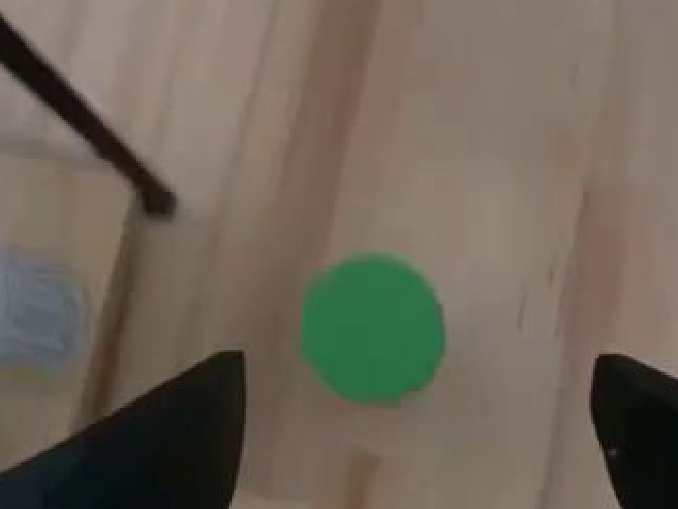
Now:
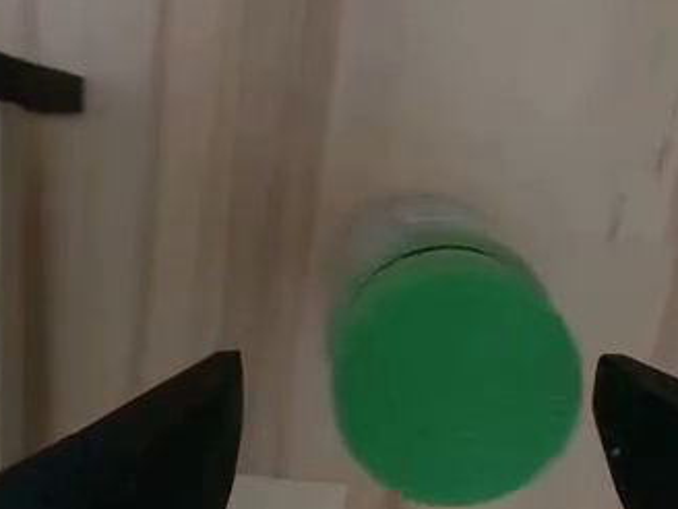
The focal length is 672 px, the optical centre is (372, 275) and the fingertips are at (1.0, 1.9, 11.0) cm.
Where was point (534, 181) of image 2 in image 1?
[464, 287]
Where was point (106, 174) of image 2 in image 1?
[177, 260]
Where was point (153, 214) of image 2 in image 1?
[203, 289]
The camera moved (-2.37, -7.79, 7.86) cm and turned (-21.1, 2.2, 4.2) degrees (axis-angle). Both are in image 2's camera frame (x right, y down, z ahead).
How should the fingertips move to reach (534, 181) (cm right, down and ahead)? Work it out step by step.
Same point in image 1: (464, 287)
Lens distortion: small
Corrected for the turn = (464, 287) rotated by (21.1, -2.2, -4.2) degrees = (434, 24)
Shift in y = 24 - 181 = -157 px
Pixels from centre = 24 - 275 = -251 px
Depth = (focal length · move down - pixels from centre · move ahead) / shift = (672 · (-7.79) - (-251) · 7.86) / (-157) = (-5234.88 - (-1972.86)) / (-157) = -3262.02 / (-157) = 20.8 cm
Right of the camera = (x - centre x) · depth / focal length = (534 - 372) · 20.8 / 672 = 5.0 cm
Down from the camera = (y - centre y) · depth / focal length = (181 - 275) · 20.8 / 672 = -2.9 cm
From the fingertips = (right, down, depth) - fingertips = (5.0, -2.9, 20.8) - (1.0, 1.9, 11.0) = (4.0, -4.8, 9.8) cm
Would the fingertips close on that exact spot? no
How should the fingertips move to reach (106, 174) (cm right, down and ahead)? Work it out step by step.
Same point in image 1: (177, 260)
Lens distortion: small
Corrected for the turn = (177, 260) rotated by (21.1, -2.2, -4.2) degrees = (122, 14)
Shift in y = 14 - 174 = -160 px
Pixels from centre = 14 - 275 = -261 px
Depth = (focal length · move down - pixels from centre · move ahead) / shift = (672 · (-7.79) - (-261) · 7.86) / (-160) = (-5234.88 - (-2051.46)) / (-160) = -3183.42 / (-160) = 19.9 cm
Right of the camera = (x - centre x) · depth / focal length = (106 - 372) · 19.9 / 672 = -7.9 cm
Down from the camera = (y - centre y) · depth / focal length = (174 - 275) · 19.9 / 672 = -3.0 cm
From the fingertips = (right, down, depth) - fingertips = (-7.9, -3.0, 19.9) - (1.0, 1.9, 11.0) = (-8.9, -4.9, 8.9) cm
Would the fingertips close on that exact spot? no
